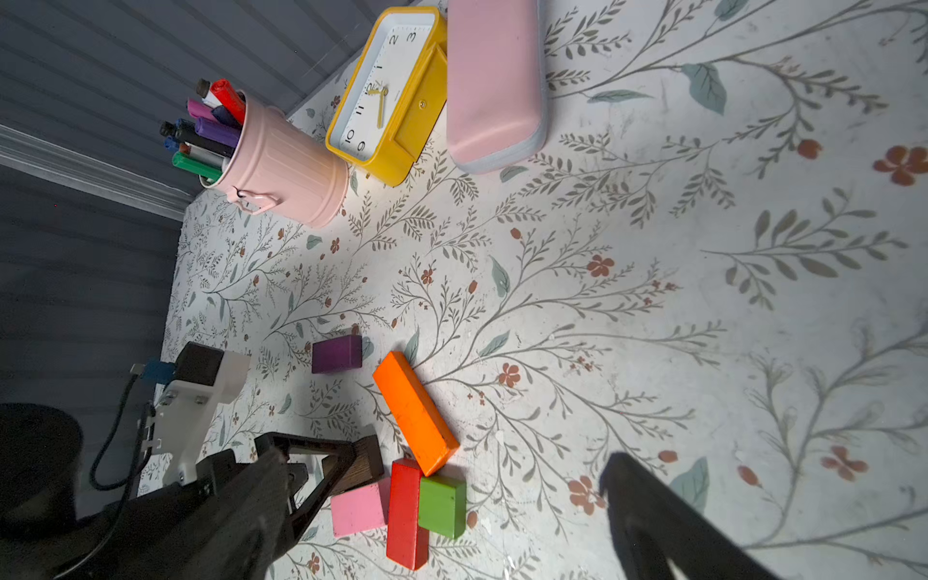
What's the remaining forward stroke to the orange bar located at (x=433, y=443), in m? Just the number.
0.099
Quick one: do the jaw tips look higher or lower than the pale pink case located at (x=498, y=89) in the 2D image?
lower
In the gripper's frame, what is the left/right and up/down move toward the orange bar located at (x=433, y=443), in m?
left 0.013, down 0.113
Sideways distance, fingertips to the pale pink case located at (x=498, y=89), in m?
right 0.031
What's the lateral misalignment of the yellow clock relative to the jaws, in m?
left 0.055
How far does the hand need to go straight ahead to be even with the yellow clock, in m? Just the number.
0.286
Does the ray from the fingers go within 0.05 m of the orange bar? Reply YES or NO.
NO
